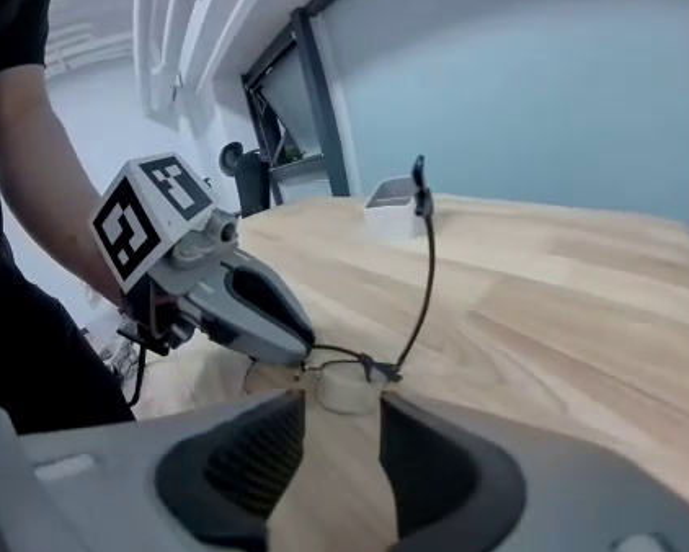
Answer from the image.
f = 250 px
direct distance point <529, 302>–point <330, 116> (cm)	144.1
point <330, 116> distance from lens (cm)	126.6
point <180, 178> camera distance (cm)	15.6
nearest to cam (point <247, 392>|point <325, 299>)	point <247, 392>
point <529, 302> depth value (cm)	21.7
